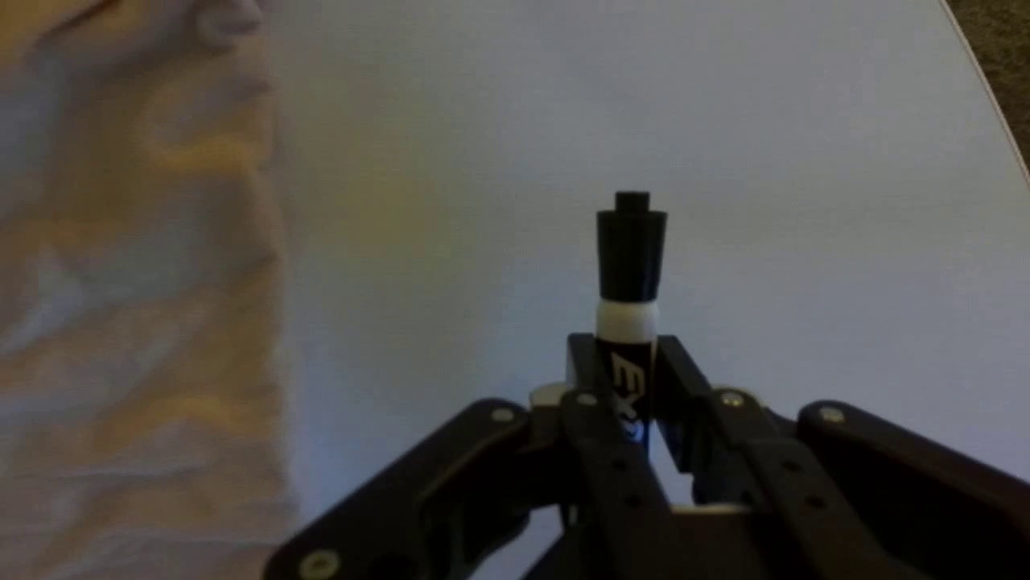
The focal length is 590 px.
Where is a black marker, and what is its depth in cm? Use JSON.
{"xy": [631, 226], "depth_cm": 14.4}
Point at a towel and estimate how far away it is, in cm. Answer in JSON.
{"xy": [145, 482], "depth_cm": 21.9}
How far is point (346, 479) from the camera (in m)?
0.22
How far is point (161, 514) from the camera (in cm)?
22.1
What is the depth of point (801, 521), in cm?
8.4
